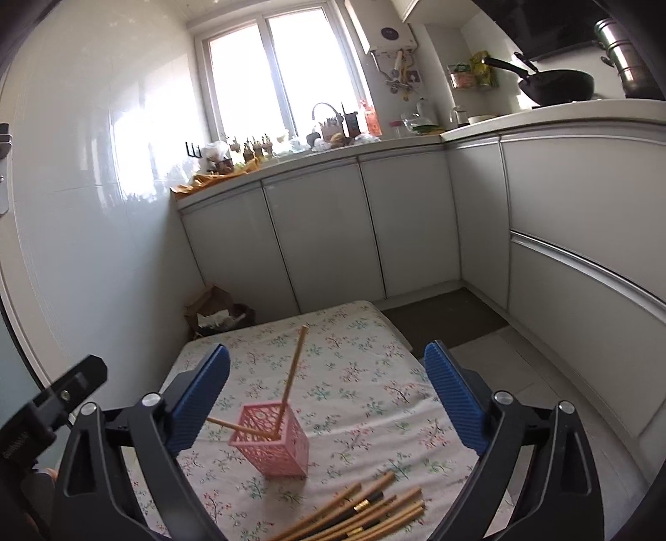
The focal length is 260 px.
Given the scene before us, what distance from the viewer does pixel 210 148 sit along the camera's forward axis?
51.83 inches

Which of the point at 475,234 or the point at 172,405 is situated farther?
the point at 475,234

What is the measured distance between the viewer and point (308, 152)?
1.371 meters

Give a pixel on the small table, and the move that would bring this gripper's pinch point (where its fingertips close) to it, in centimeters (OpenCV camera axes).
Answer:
[375, 333], offset (10.3, 9.4, 43.3)

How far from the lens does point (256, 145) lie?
1.416 m

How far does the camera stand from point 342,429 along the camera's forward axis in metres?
0.348

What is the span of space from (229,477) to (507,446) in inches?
16.05

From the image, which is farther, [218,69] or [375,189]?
[218,69]

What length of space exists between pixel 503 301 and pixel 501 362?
0.807ft

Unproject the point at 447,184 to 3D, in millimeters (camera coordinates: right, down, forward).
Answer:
(521, -397, 992)

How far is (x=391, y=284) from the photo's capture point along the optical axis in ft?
3.736

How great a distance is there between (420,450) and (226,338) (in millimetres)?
588

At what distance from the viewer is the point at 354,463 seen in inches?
11.11

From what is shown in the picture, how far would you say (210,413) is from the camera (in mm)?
419

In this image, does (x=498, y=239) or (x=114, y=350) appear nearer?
(x=114, y=350)

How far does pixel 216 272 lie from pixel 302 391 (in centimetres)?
79.8

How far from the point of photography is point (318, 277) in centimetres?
109.9

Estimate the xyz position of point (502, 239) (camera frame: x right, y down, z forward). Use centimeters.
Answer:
(60.6, -12.7, 74.1)
